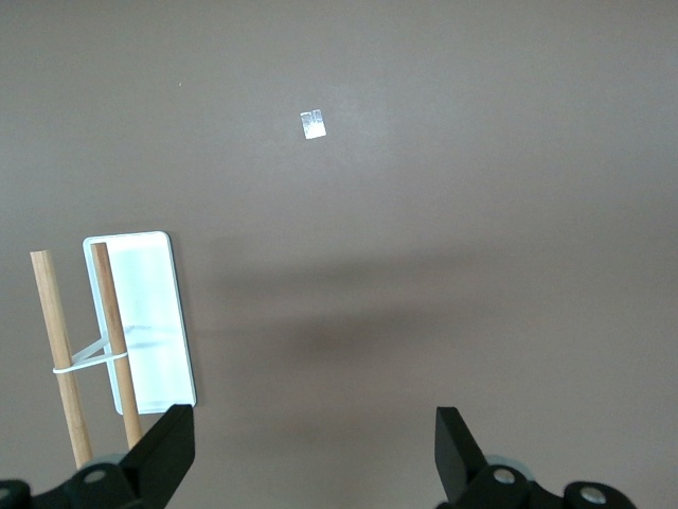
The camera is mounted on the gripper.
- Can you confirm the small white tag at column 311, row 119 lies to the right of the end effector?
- No.
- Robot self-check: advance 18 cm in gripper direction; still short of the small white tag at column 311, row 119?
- Yes.
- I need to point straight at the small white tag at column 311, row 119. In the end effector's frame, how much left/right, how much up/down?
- 2.6 cm to the left, 19.8 cm up.
